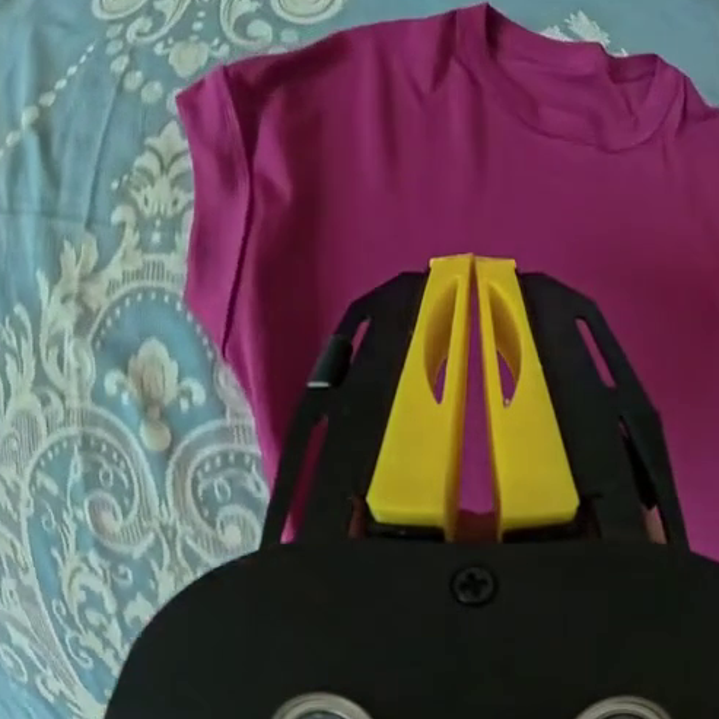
[INFO] direct distance the surface at (671,244)–the surface at (533,521): 42.0 cm
[INFO] direct distance the surface at (552,464)–the surface at (404,517): 2.7 cm
[INFO] direct distance the surface at (140,193)–the surface at (607,451): 34.6 cm
